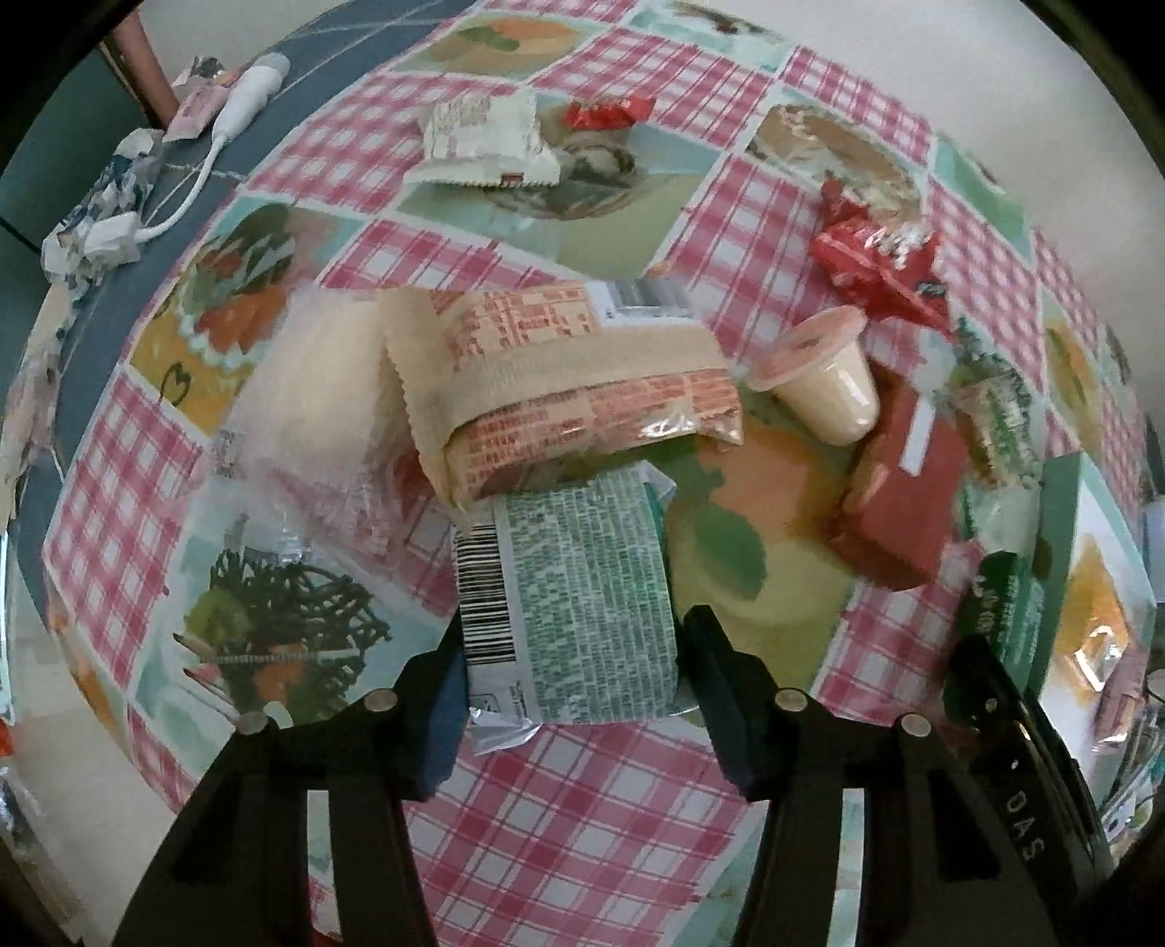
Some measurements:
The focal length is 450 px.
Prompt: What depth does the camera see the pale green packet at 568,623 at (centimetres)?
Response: around 9.9 centimetres

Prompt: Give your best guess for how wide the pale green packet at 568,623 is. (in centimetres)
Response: around 4.9 centimetres

